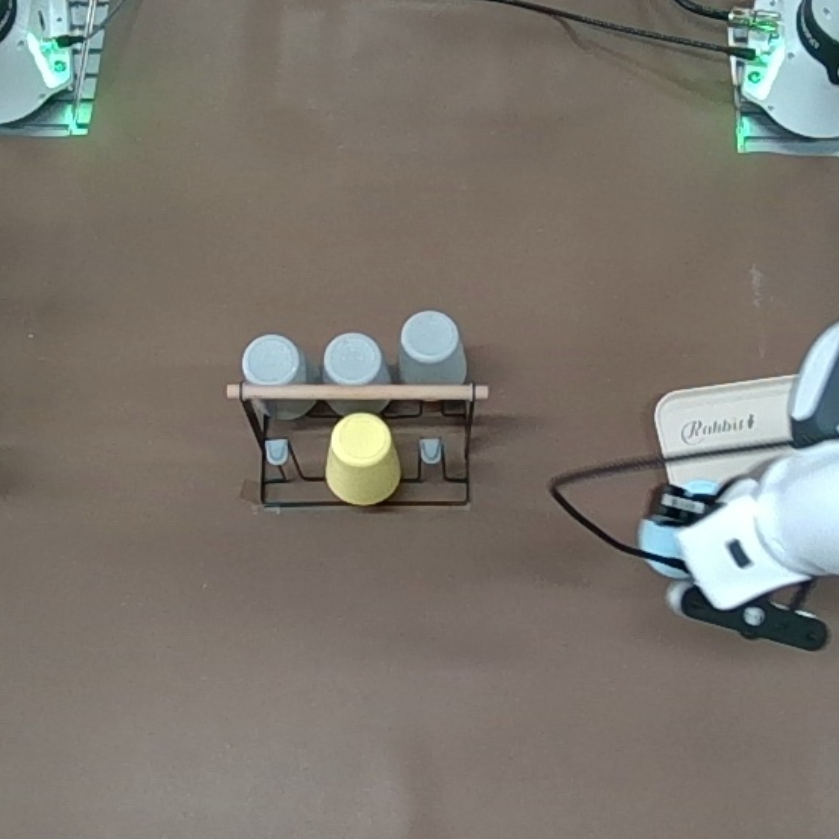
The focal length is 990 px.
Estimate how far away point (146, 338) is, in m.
1.174
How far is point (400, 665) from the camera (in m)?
1.047
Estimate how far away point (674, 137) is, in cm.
126.5
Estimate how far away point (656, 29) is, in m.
1.311
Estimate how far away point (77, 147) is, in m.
1.254
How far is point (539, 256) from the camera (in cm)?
120.9
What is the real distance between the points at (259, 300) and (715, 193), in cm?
58.4
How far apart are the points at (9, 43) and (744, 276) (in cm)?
93.0
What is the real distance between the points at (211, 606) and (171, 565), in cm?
6.4
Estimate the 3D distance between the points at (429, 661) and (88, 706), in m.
0.361
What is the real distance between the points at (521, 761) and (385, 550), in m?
0.265
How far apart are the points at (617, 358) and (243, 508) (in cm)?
47.0
